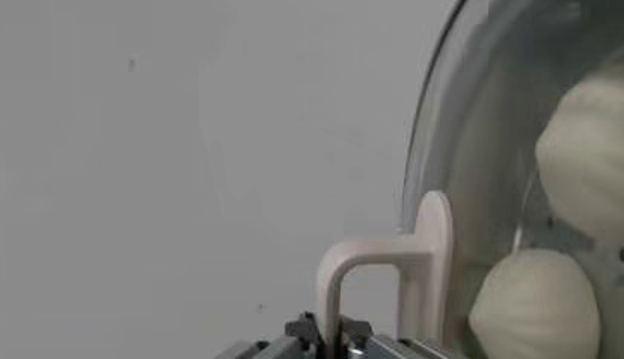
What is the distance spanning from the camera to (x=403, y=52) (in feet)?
1.623

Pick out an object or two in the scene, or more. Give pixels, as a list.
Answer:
- glass (487, 109)

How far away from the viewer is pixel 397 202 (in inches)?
19.71

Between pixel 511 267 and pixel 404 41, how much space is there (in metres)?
0.279

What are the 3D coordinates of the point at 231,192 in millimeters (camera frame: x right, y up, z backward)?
(-79, -13, -484)

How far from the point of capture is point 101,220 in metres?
0.473

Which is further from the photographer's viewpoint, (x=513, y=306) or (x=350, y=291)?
(x=350, y=291)

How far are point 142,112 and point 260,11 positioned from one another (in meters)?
0.147

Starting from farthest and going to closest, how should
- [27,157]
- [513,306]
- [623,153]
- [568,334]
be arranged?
[27,157], [513,306], [568,334], [623,153]

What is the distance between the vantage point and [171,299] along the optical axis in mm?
481

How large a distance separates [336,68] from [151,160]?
20.0 centimetres

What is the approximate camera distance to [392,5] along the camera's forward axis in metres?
0.492

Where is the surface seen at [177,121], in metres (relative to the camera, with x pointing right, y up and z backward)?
(-0.130, 0.055, -0.478)

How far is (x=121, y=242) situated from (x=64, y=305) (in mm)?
85

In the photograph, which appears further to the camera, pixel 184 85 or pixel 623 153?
pixel 184 85

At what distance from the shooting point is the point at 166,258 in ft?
1.573

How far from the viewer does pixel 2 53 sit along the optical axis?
0.464 m

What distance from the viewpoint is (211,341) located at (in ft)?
1.593
